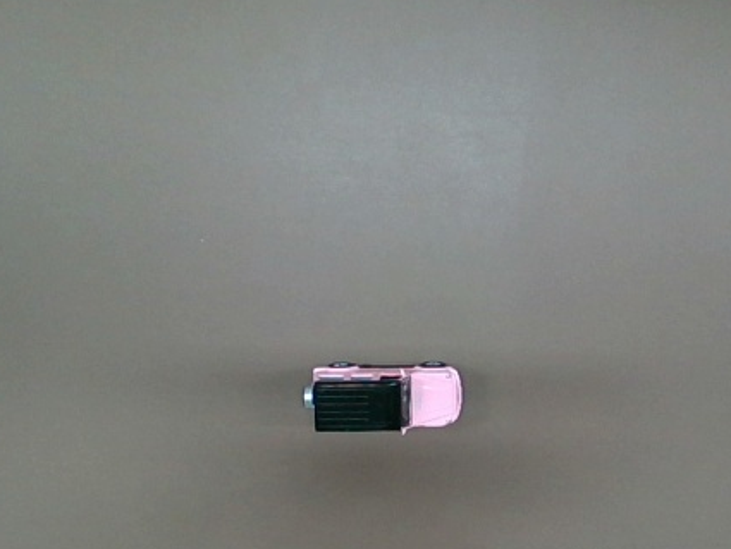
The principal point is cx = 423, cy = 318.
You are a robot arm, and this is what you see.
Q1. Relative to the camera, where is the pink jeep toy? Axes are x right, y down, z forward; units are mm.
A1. -58, 63, 538

